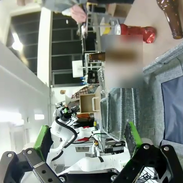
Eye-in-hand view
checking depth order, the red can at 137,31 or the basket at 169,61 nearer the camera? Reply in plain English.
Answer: The closer one is the basket.
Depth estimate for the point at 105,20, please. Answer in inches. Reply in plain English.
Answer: It's about 131.7 inches away.
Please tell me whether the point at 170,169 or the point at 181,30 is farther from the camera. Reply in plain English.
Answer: The point at 181,30 is further away.
